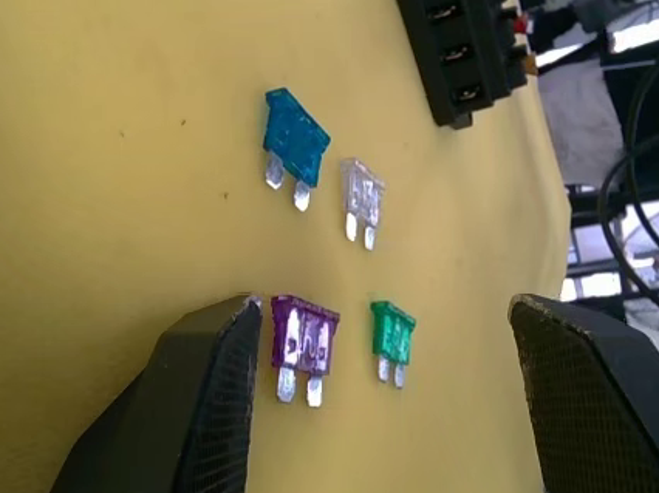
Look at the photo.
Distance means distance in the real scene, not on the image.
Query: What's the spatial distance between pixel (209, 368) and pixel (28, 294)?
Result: 0.9 inches
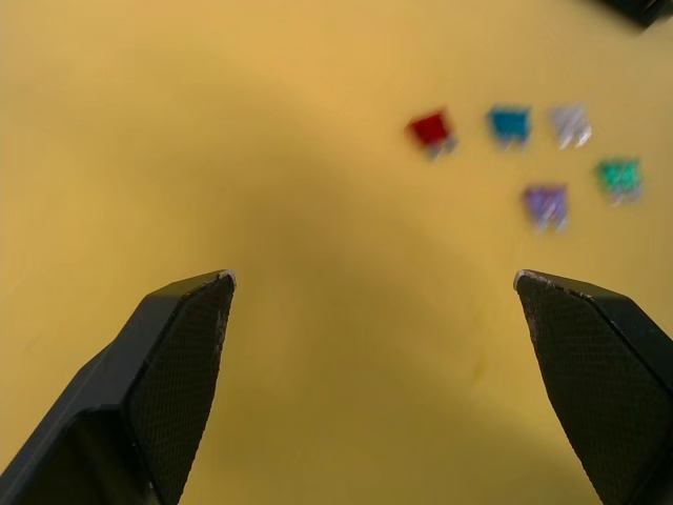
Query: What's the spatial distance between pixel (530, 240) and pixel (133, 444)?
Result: 5.8 inches
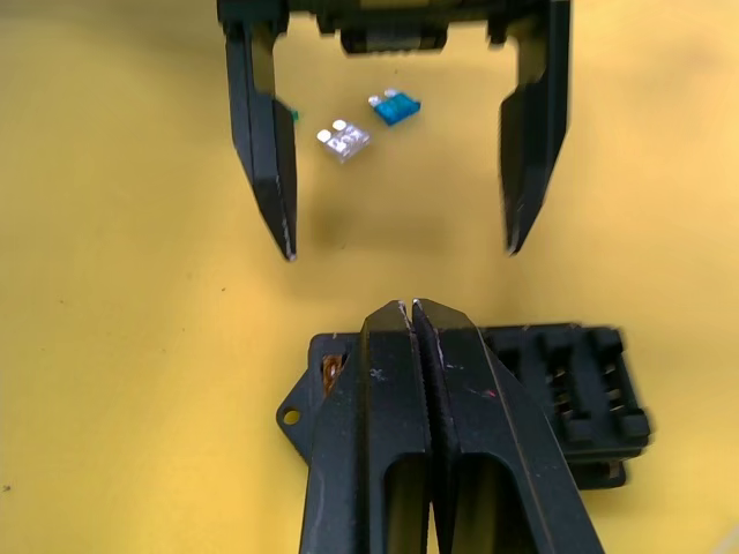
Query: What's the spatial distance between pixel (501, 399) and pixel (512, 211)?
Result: 3.3 inches
